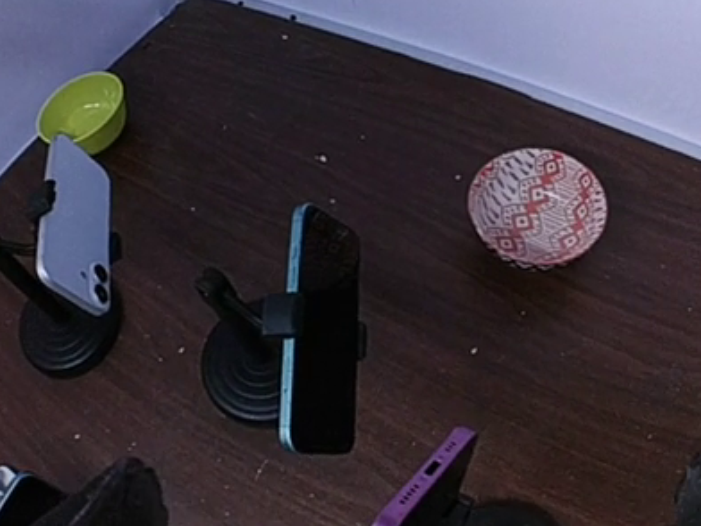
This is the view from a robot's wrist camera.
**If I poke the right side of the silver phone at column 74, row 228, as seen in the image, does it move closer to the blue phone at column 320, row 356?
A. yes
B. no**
B

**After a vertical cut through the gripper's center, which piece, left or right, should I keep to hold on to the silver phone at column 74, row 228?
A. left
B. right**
A

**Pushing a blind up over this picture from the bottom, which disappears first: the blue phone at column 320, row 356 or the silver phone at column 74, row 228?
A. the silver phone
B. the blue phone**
B

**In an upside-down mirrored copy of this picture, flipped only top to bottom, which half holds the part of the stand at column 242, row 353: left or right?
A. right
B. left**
B

